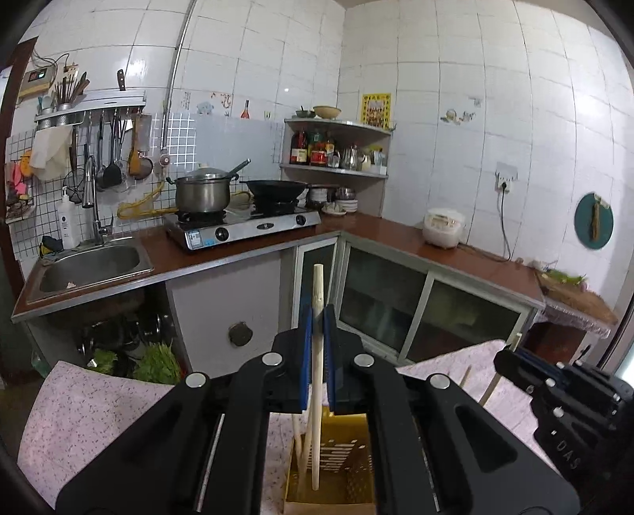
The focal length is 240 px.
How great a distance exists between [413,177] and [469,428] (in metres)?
1.70

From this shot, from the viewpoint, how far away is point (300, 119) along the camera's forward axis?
1427 millimetres

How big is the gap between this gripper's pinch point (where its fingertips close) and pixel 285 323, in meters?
1.22

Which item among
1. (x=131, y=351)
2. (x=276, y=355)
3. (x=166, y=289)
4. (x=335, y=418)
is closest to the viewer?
(x=276, y=355)

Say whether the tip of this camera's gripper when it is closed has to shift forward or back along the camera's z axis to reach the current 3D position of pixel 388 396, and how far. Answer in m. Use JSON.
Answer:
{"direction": "back", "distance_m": 0.070}

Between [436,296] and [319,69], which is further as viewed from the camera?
[319,69]

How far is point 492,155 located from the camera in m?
1.12

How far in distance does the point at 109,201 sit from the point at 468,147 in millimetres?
2008

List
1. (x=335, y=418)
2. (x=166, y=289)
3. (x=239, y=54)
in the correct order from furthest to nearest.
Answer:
1. (x=239, y=54)
2. (x=166, y=289)
3. (x=335, y=418)

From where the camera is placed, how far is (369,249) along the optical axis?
3.999ft

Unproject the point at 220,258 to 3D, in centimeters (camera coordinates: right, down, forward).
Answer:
(-33.8, 1.9, 81.6)

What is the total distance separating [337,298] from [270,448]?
3.974 feet

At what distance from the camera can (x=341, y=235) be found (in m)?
1.31

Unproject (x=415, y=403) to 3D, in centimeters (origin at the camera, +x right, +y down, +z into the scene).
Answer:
(3.2, 4.9, 6.4)

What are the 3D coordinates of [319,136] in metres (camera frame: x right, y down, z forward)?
(0.021, -0.793, 1.543)

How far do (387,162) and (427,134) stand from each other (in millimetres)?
365

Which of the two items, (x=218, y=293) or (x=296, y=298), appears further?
(x=296, y=298)

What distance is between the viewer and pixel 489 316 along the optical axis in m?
0.87

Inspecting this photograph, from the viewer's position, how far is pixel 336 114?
138.9 cm

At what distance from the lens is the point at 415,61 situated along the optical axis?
1.25 meters

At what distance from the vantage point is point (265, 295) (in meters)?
1.15

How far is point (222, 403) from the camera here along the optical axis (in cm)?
6.5

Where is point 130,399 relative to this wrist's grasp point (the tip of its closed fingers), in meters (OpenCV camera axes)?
(-0.305, 0.207, 0.127)

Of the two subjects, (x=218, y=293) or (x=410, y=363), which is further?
(x=410, y=363)

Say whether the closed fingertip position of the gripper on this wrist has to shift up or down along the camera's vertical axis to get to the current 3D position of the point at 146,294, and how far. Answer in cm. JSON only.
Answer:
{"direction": "down", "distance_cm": 12.0}

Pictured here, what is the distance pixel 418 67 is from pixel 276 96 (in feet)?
3.38

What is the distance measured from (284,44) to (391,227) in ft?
4.85
